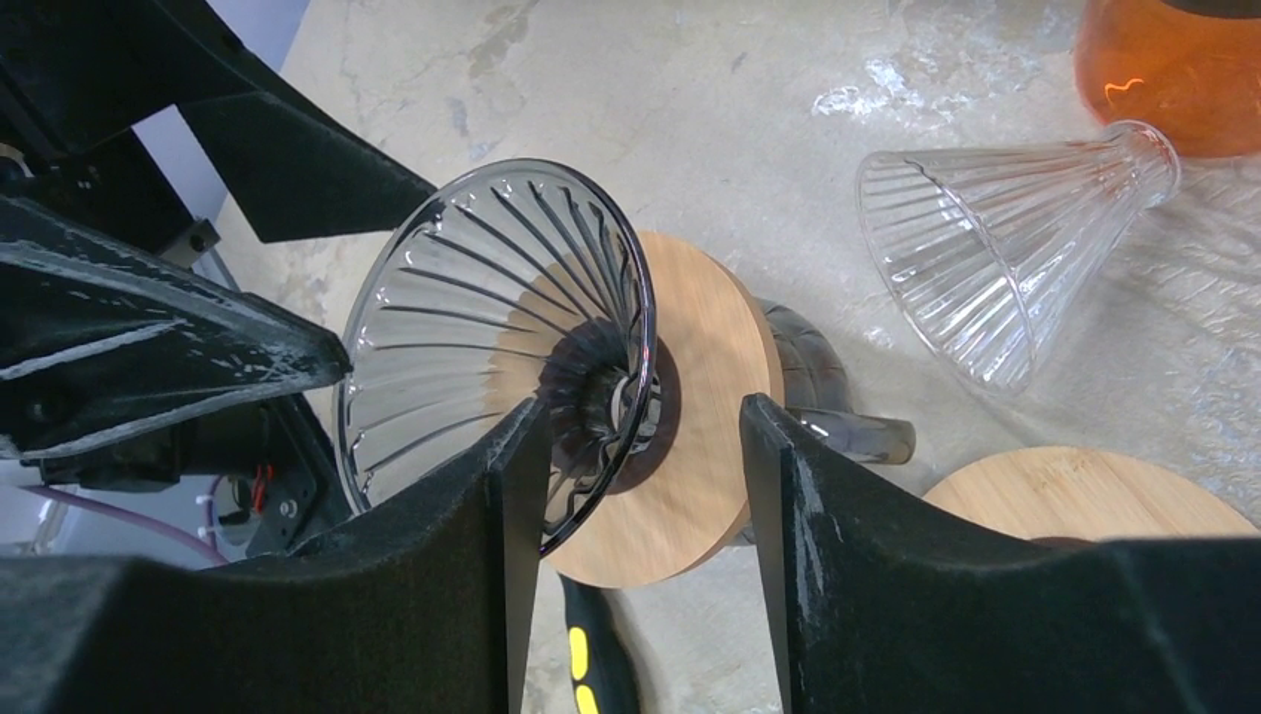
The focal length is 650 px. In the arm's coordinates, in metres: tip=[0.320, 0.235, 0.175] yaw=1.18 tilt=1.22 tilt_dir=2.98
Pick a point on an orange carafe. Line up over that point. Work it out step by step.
Orange carafe: pixel (1166, 60)
Where the gripper would land: (727, 504)
Gap right in the picture ≈ 0.135 m
Gap up in the picture ≈ 0.127 m
Picture right, in the arm's axes = (cos(yaw), sin(yaw)) = (cos(1.18), sin(1.18)) = (0.381, 0.925)
Picture up, in the arm's axes = (-sin(yaw), cos(yaw)) = (-0.925, 0.381)
Move = gap right · picture right + gap up · picture up = 0.135 · (0.381, 0.925) + 0.127 · (-0.925, 0.381) = (-0.066, 0.173) m
Goal = tip + move = (0.320, 0.235) + (-0.066, 0.173) = (0.254, 0.408) m
Distance to move = √((-0.066)² + 0.173²) = 0.185 m
Lined up already (within 0.02 m)? 0.185 ≥ 0.02, so no
